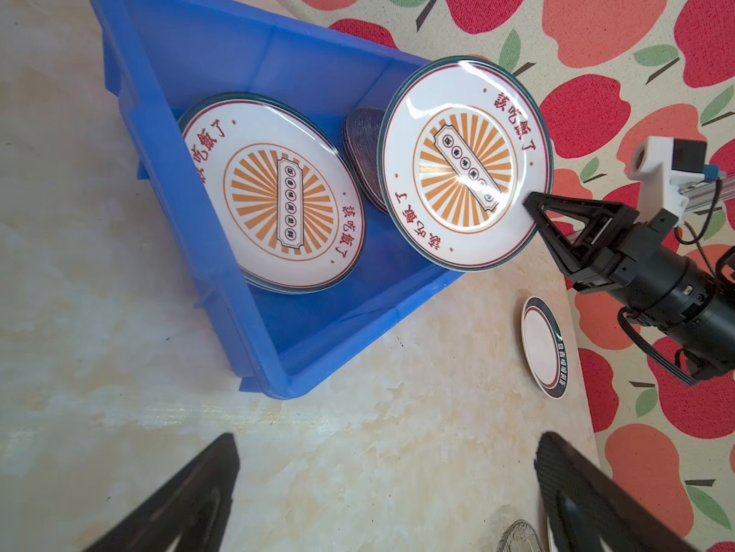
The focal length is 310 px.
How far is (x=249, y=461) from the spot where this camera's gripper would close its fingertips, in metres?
0.192

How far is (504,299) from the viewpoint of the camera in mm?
553

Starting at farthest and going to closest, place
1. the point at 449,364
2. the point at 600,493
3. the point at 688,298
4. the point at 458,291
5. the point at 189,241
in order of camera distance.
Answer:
the point at 458,291 > the point at 449,364 > the point at 688,298 > the point at 189,241 > the point at 600,493

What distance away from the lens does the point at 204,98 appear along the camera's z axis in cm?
27.1

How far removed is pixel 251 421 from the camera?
0.249 metres

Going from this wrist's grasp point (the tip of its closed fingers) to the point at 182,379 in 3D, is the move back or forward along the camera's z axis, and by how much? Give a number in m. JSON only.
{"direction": "forward", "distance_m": 0.135}

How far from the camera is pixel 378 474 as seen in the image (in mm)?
304

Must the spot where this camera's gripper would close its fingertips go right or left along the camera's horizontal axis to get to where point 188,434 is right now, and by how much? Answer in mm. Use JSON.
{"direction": "left", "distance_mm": 128}

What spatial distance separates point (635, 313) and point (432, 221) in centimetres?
19.5

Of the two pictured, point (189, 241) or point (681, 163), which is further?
point (681, 163)

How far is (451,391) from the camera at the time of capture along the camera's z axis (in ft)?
1.308

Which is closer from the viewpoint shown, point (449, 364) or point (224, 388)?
point (224, 388)

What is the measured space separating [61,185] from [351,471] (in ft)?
0.984

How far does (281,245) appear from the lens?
0.278 m

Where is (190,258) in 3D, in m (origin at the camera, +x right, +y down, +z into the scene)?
(-0.090, -0.008, 0.165)

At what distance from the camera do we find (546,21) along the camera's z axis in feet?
1.370

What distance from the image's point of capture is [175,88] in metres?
0.250

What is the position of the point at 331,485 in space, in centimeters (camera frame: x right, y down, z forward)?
(-3.0, 17.0, 27.4)

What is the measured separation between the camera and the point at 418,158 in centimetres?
27.6

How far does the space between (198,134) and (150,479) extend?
229 millimetres

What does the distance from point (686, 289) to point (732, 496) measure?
614 mm

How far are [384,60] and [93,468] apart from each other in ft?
1.284

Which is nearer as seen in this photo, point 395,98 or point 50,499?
point 50,499

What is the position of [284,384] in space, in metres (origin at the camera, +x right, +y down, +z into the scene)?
(-0.044, 0.055, 0.172)

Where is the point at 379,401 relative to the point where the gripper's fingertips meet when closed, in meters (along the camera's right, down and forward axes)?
(0.007, 0.074, 0.232)

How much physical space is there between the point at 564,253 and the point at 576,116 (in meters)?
0.425

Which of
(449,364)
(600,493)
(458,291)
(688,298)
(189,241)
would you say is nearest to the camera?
(600,493)
